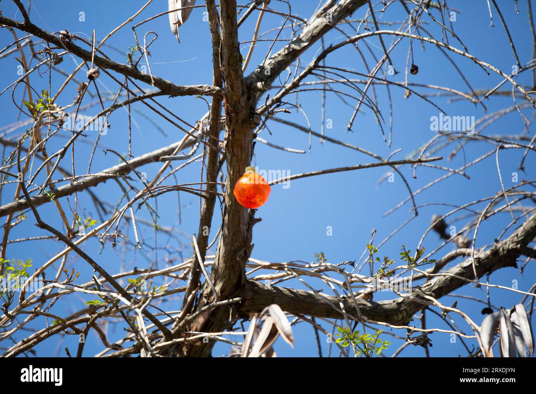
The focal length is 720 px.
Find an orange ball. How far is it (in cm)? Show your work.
Location: (251, 189)
Edges: (249, 167), (253, 208)
Size in pixels = sqrt((253 - 249)**2 + (208 - 167)**2) = 41 px
Real size ~ 7.4 cm
Distance from the camera = focal length * real size / size in pixels = 720 * 7.4 / 41 = 130.0 cm
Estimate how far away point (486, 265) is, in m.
1.724
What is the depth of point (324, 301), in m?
1.528
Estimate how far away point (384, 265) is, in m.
1.483
